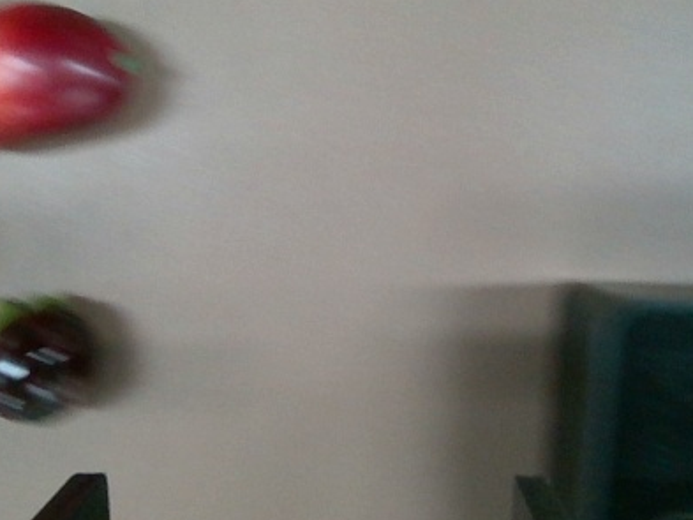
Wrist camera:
the small dark purple fruit seen at 36,356 camera depth:
13.1 inches
depth at the spot at 6,244:
14.8 inches
the spot at 263,471 z distance from camera:
15.1 inches
true distance the spot at 6,244 to the small dark purple fruit seen at 36,356:
3.1 inches
range to the spot at 291,517:
15.2 inches
